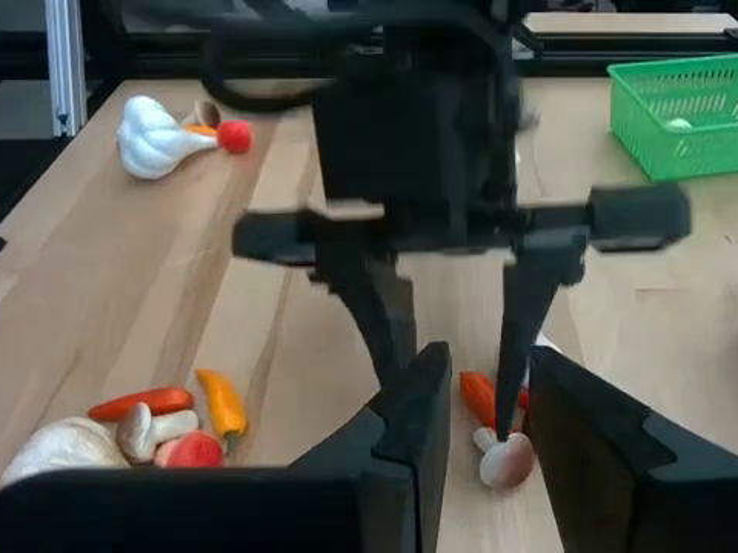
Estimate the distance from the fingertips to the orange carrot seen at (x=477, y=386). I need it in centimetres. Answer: Approximately 17.0 cm.
